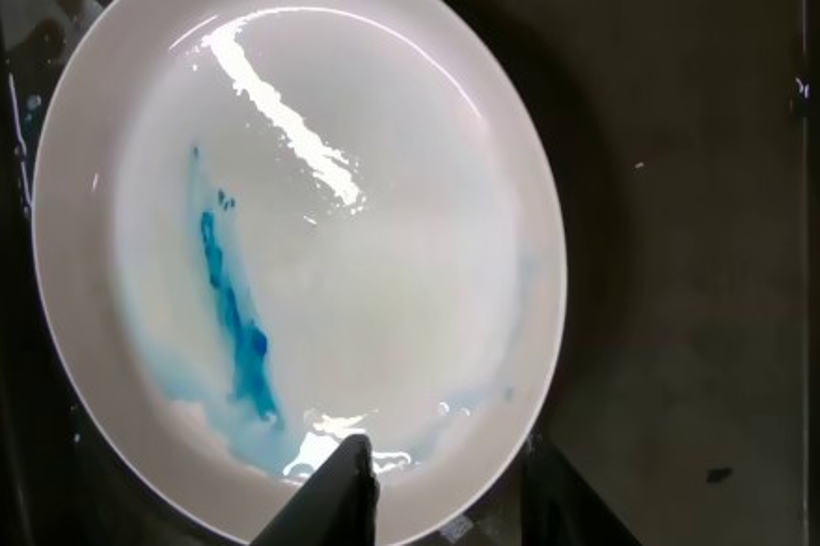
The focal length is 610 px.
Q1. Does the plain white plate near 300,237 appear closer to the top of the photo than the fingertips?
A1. yes

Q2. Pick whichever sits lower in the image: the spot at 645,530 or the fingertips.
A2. the spot at 645,530

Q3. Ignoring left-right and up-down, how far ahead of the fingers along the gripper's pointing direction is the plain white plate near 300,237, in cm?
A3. approximately 10.4 centimeters

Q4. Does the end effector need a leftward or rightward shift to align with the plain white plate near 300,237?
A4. left

